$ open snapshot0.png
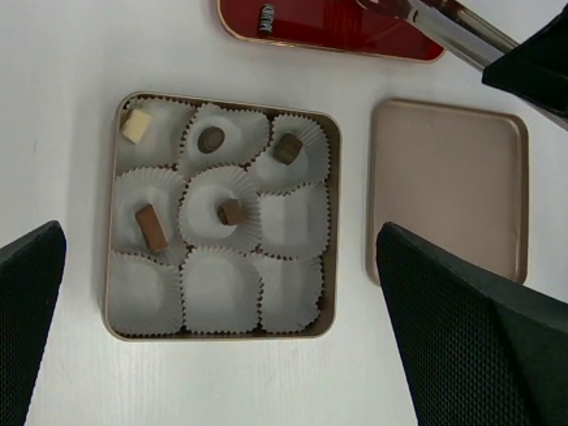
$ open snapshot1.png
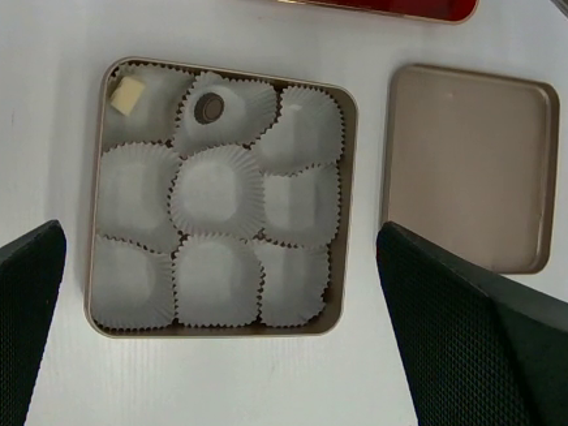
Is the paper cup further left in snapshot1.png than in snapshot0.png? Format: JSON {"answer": "yes"}
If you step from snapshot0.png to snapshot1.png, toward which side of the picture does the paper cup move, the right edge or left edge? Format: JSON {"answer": "left edge"}
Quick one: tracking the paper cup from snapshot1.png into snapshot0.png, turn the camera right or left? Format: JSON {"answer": "right"}
